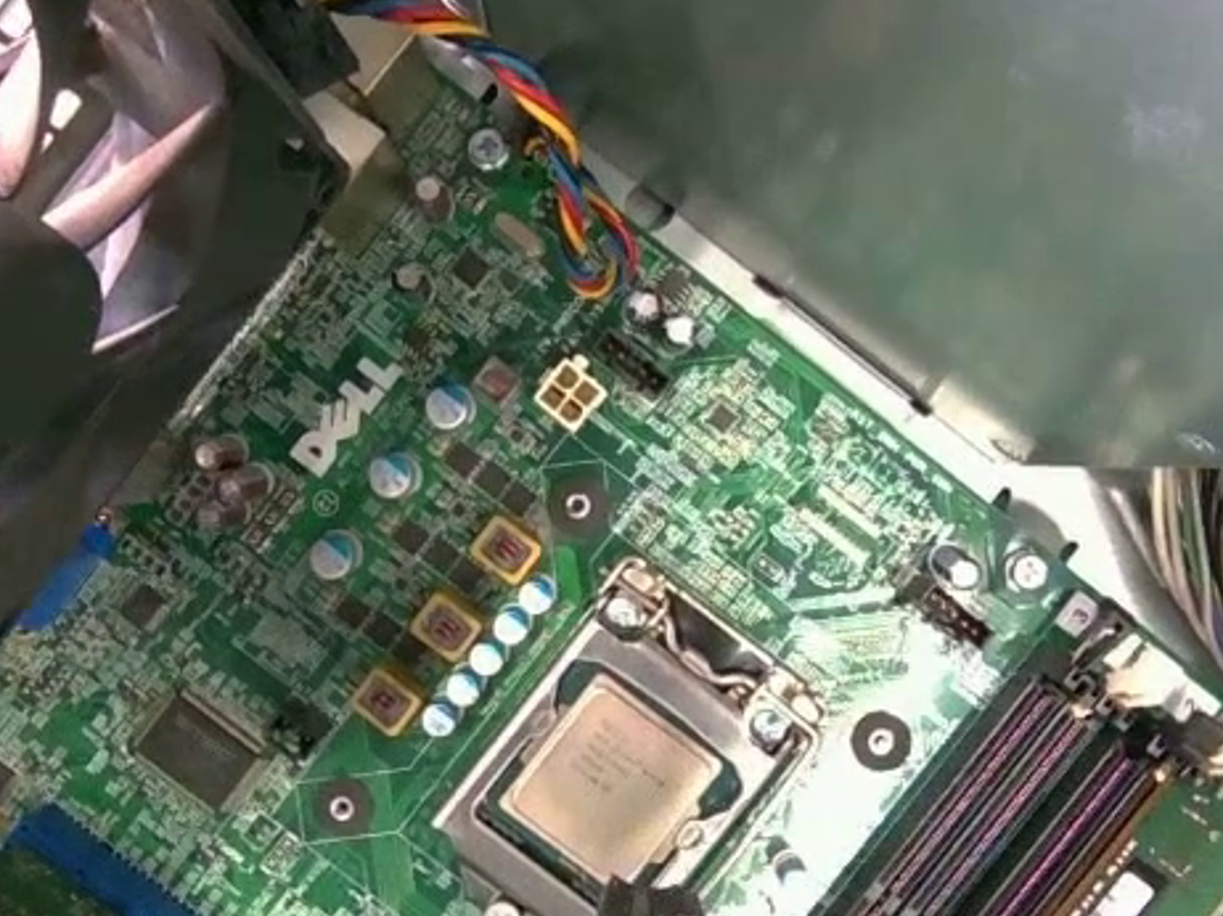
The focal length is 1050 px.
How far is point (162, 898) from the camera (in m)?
0.203
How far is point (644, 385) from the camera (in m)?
0.198
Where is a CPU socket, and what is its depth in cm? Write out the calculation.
Position in the image: (663, 726)
Edges: (524, 910), (733, 630)
Apparent size = sqrt((733 - 524)^2 + (910 - 630)^2) = 349 px
Actual size: about 6.8 cm
Depth = focal length * actual size / apparent size = 1050 * 6.8 / 349 = 20.5 cm
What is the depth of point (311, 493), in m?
0.204
